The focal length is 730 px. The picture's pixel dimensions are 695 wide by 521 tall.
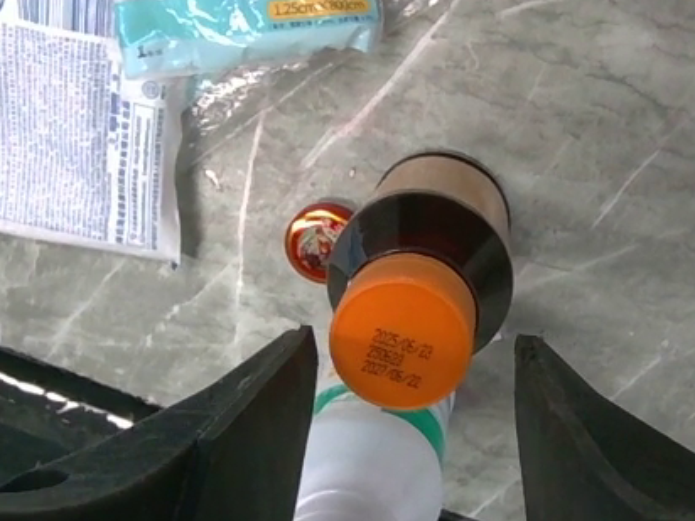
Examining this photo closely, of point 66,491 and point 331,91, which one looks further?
point 331,91

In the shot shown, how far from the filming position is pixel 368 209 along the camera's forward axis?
0.559 ft

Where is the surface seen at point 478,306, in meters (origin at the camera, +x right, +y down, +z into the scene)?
(0.029, 0.010, 0.159)

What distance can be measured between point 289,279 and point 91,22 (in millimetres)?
97

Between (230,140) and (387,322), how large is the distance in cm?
11.9

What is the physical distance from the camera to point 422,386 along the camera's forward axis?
14.4cm

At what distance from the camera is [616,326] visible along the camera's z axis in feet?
0.77

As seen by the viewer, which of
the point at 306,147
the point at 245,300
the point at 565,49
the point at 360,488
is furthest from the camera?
the point at 245,300

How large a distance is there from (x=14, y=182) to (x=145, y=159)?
4.4 cm

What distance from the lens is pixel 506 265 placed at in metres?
0.17

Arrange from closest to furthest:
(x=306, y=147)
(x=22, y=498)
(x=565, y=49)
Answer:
(x=22, y=498)
(x=565, y=49)
(x=306, y=147)

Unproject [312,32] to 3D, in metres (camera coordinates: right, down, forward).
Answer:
(-0.009, -0.062, 0.200)

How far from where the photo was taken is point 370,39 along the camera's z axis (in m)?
0.20

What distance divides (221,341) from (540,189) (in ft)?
0.40

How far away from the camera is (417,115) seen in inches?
8.85

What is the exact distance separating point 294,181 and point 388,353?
10.9 cm

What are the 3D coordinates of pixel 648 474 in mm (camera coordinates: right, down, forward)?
(31, 22, 73)

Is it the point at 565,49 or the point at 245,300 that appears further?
the point at 245,300

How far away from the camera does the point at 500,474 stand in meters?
0.26

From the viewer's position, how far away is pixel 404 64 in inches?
8.68

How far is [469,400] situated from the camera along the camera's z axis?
0.827 feet

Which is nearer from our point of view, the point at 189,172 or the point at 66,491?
the point at 66,491

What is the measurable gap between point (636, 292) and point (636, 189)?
0.03 m
